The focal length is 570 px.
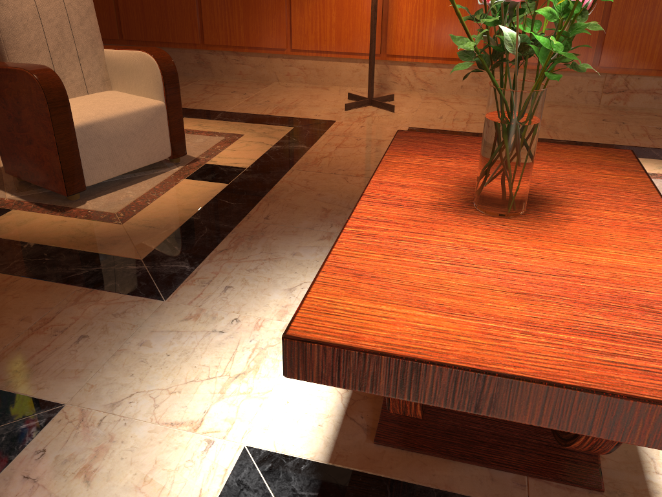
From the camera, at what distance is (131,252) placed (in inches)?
87.8

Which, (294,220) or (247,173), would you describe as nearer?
(294,220)

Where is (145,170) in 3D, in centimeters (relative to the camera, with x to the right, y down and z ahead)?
(-98, -29, 303)

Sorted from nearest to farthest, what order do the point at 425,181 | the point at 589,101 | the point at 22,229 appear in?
the point at 425,181, the point at 22,229, the point at 589,101

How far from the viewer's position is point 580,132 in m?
3.74

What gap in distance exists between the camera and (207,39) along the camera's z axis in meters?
4.96

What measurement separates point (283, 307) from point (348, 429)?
0.57m

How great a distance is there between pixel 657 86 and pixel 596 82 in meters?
0.42

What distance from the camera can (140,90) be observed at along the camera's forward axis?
9.80ft

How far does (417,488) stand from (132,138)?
217cm

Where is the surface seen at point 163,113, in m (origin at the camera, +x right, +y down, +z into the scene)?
(-0.86, -0.57, 2.94)

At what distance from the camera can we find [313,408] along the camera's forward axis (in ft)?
4.90

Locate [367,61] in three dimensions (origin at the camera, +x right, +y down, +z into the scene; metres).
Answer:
(0.30, -1.35, 4.73)

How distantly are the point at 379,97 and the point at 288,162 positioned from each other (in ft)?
4.76

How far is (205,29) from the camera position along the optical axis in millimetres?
4925

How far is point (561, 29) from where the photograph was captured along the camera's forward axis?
3.47 ft

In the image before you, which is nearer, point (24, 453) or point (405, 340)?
point (405, 340)

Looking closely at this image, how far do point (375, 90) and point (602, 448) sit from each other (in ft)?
13.0

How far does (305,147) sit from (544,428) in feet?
7.62

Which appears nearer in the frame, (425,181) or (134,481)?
(134,481)

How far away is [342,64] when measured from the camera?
15.7ft

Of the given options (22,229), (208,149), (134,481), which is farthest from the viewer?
(208,149)

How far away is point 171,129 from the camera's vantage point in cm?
301
